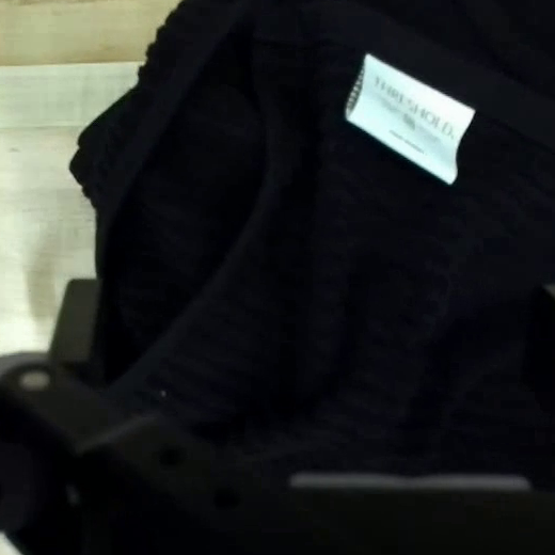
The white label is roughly 0.023 meters across.
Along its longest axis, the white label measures 0.037 meters.
